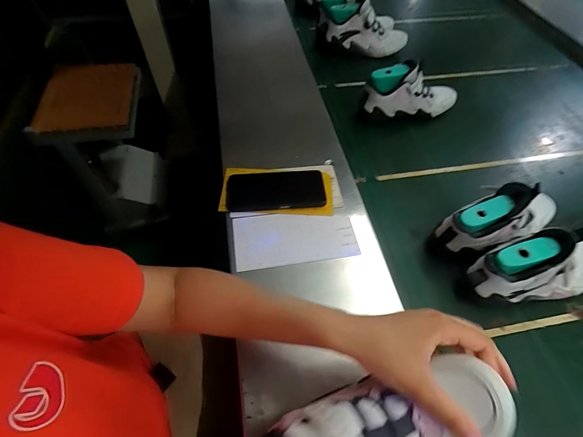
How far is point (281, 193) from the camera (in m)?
0.537
